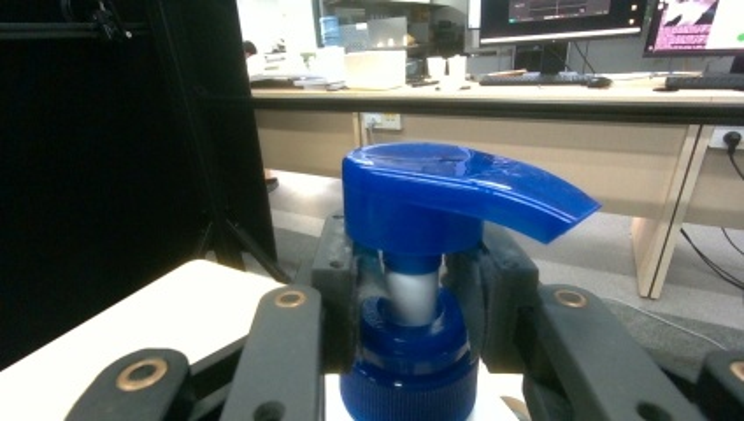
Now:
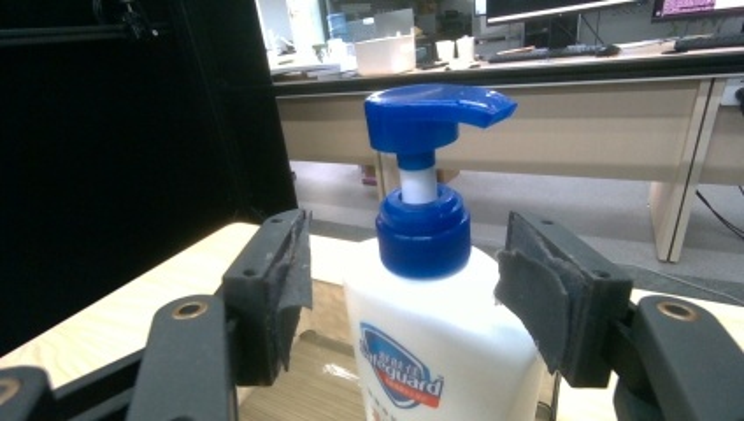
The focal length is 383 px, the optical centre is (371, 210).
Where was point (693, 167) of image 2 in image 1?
[679, 206]
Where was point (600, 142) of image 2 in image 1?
[588, 175]
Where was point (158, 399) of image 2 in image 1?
on the gripper
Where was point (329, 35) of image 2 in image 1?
[320, 38]
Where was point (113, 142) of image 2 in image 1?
[76, 149]
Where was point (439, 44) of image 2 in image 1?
[430, 61]
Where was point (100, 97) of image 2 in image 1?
[64, 99]
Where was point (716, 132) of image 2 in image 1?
[703, 173]
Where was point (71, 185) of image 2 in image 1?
[24, 193]
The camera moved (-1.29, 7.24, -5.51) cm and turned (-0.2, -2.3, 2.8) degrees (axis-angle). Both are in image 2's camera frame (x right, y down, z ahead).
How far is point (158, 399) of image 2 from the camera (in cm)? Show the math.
Match in image 1: it moves with the camera, so can't triangulate
Estimated depth ≈ 4.9 cm
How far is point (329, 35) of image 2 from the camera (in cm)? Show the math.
Match in image 1: (320, 38)
Lens distortion: small
With the camera's turn undone = (320, 38) rotated by (0.2, 2.3, -2.8) degrees = (327, 40)
Shift in y = 40 − 35 = 5 px, too small to triangulate
Estimated depth ≈ 470.8 cm
